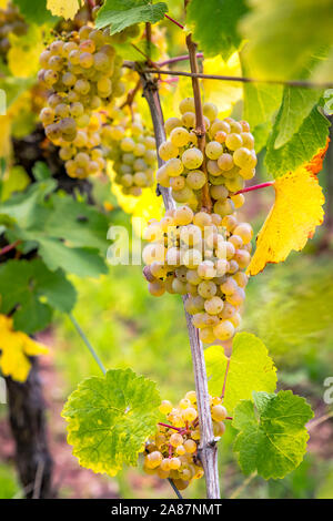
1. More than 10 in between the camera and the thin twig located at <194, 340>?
yes
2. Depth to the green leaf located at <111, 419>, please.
From the look of it, the green leaf located at <111, 419> is 21.8 in from the camera.
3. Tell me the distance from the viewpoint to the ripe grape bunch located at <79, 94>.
The camera sees the ripe grape bunch located at <79, 94> at a depth of 24.1 in.
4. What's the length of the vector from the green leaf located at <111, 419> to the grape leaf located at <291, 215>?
As the crow flies, the green leaf located at <111, 419> to the grape leaf located at <291, 215> is 8.0 in.
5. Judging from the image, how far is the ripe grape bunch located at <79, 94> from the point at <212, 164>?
The distance of the ripe grape bunch located at <79, 94> from the point at <212, 164> is about 6.3 in.
